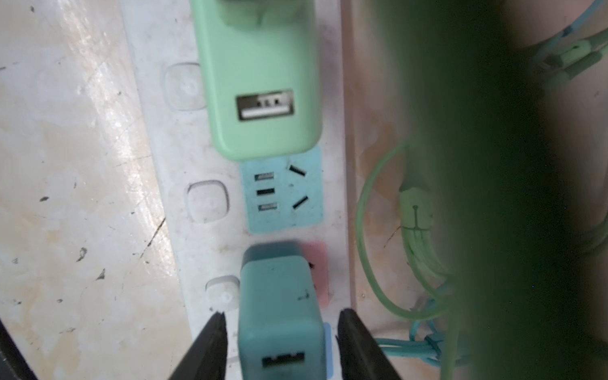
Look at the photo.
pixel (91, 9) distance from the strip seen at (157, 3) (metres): 0.046
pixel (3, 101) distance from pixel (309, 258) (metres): 0.150
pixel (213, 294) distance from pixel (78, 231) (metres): 0.078
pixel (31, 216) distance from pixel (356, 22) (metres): 0.180
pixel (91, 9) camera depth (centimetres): 10.3
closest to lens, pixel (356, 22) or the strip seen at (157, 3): strip seen at (157, 3)
